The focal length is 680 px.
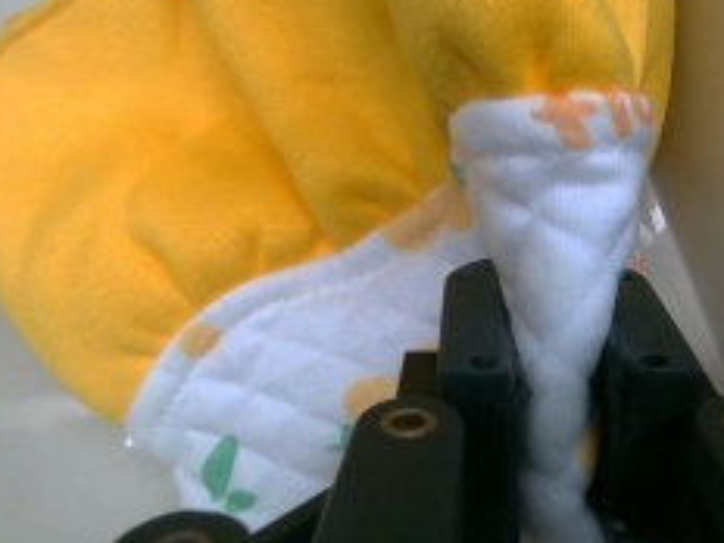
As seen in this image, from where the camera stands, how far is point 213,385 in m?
0.117

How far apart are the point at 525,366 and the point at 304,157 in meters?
0.065

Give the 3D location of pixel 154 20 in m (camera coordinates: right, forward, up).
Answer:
(-0.040, 0.143, 0.050)

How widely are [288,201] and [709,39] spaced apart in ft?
0.267

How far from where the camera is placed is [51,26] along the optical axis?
0.146m

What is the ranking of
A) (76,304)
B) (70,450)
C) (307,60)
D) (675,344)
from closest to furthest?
1. (675,344)
2. (307,60)
3. (76,304)
4. (70,450)

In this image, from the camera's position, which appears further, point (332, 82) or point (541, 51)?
point (332, 82)

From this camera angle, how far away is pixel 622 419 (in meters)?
0.073

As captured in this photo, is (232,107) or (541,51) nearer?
(541,51)

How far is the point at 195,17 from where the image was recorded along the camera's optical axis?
141 millimetres

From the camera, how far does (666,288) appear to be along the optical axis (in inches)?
6.03

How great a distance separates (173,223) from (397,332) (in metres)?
0.050

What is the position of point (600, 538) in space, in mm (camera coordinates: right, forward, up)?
(29, 80, -33)

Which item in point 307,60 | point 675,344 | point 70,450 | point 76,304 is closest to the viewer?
point 675,344

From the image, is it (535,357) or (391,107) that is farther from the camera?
(391,107)

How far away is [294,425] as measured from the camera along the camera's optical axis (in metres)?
0.114

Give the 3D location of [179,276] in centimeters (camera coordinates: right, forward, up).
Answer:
(-3.0, 12.1, -0.1)

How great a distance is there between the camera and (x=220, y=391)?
11.7cm

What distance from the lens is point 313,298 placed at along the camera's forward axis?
0.378ft

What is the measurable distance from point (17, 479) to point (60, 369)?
0.172 ft

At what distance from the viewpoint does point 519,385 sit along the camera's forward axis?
3.17 inches

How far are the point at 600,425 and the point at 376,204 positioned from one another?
0.055 m

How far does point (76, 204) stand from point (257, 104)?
5.0 cm
